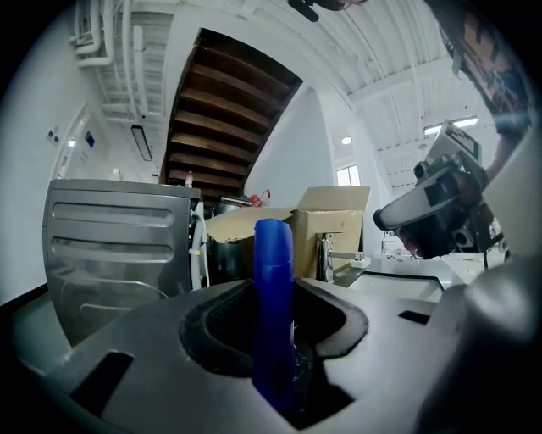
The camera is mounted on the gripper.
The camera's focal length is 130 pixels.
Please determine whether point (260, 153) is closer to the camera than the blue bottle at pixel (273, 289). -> No
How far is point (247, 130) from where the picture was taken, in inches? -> 62.0 inches
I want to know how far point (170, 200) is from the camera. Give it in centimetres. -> 29.1 centimetres
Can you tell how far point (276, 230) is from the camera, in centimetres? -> 9.2 centimetres
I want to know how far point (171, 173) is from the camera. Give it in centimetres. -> 155.9 centimetres
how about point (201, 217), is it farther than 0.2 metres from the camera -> Yes
